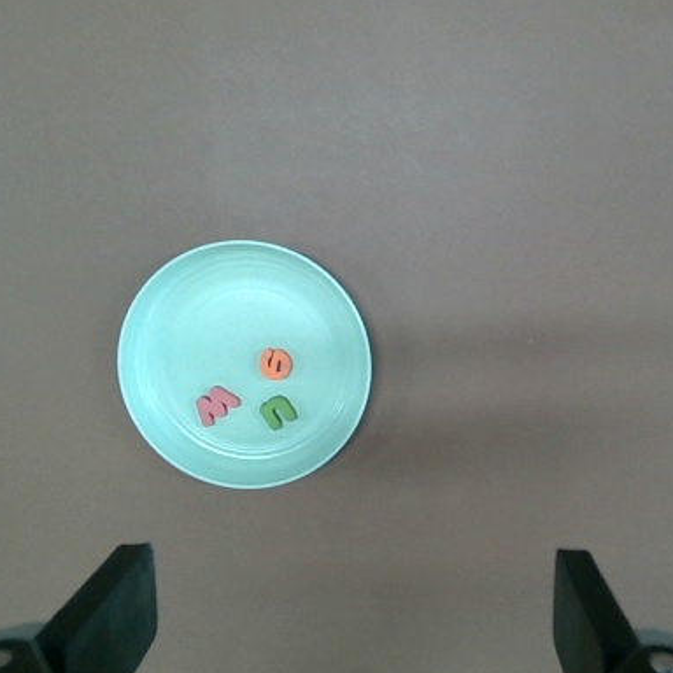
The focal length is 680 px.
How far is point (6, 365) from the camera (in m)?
0.56
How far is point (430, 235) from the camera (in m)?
0.54
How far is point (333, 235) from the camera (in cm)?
54.0
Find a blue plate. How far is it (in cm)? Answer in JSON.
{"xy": [244, 349], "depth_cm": 54.9}
